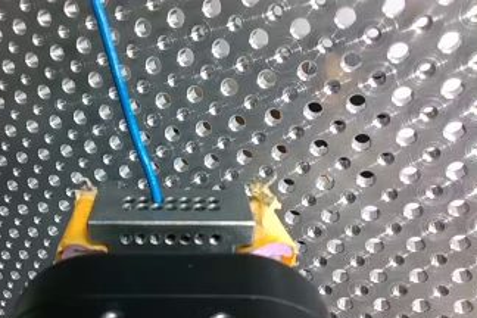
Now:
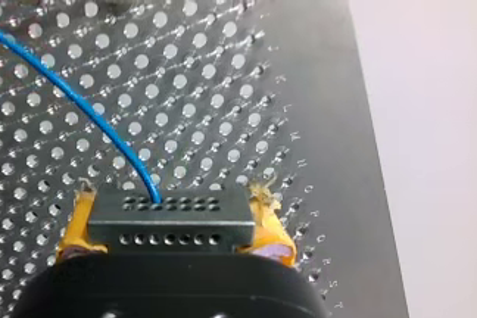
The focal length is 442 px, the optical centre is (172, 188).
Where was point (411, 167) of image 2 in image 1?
out of view
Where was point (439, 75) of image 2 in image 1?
out of view
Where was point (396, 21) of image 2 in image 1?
out of view
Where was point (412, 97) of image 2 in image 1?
out of view
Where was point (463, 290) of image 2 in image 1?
out of view
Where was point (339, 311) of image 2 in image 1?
out of view
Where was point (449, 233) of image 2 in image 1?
out of view
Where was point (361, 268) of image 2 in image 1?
out of view
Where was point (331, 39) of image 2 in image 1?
out of view
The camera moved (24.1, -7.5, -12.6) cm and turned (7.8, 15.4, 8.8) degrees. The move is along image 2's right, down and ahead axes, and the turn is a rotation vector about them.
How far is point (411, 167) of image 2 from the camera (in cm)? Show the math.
Same point in image 1: out of view, so can't triangulate
Estimated depth: about 34.4 cm
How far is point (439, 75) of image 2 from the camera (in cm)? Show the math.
Same point in image 1: out of view, so can't triangulate
Estimated depth: about 32.0 cm
